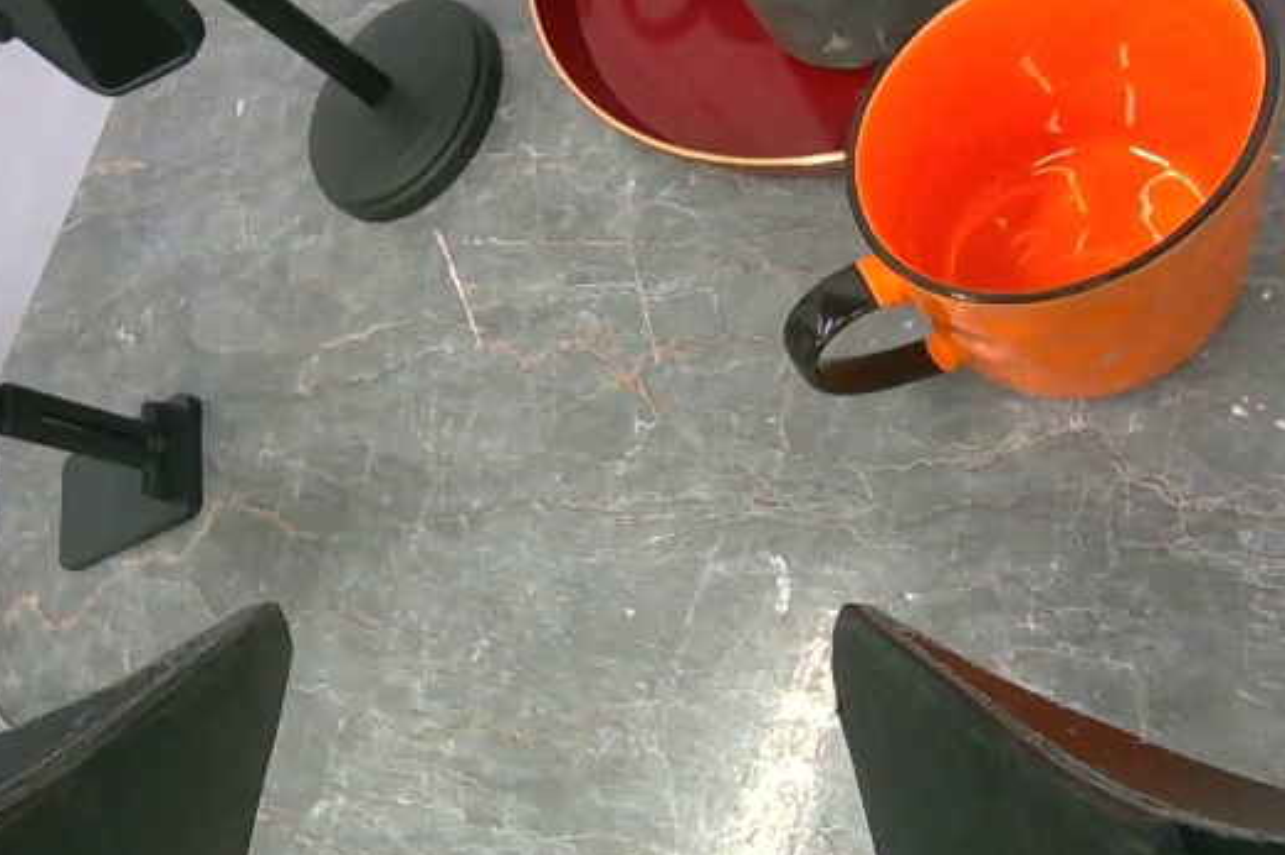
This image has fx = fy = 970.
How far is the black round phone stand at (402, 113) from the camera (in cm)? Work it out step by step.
True size ~ 10.8 cm
Endpoints: (344, 211), (467, 8)
Apparent size = sqrt((467 - 344)**2 + (211 - 8)**2) = 237 px
Depth = focal length * true size / apparent size = 970 * 10.8 / 237 = 44.2 cm
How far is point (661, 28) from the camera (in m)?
0.388
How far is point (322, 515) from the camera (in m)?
0.440
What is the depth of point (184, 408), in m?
0.497
